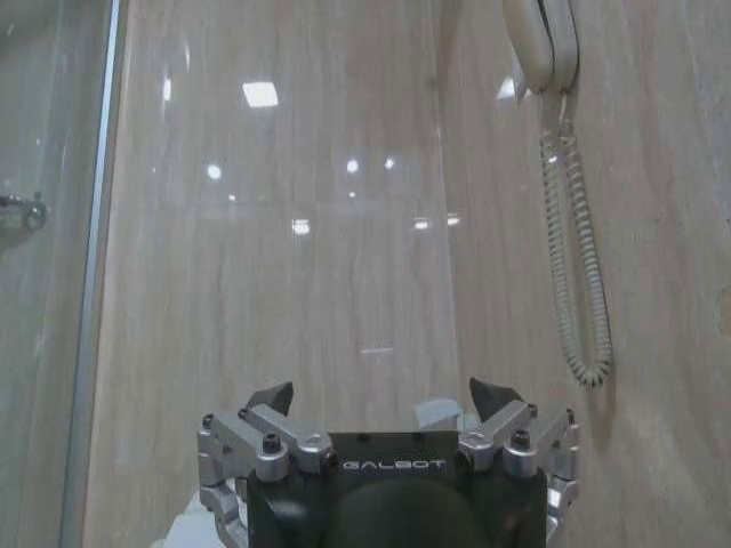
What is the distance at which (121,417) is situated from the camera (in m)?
0.659

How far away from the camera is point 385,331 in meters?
0.688

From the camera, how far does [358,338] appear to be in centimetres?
68.6

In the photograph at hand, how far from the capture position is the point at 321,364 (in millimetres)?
679

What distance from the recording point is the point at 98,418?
658 millimetres
